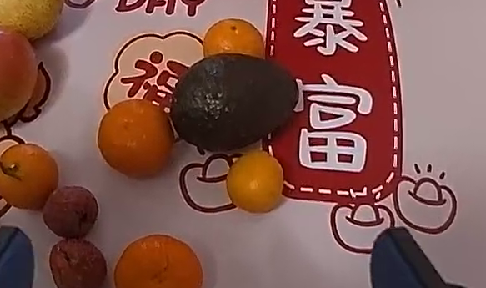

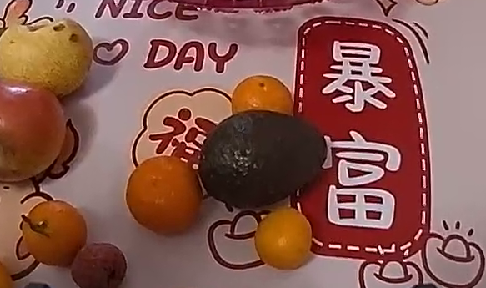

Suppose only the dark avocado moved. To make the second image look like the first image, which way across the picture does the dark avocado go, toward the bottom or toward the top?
Toward the top.

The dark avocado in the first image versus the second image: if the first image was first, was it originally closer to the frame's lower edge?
No.

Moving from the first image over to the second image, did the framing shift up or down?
Up.

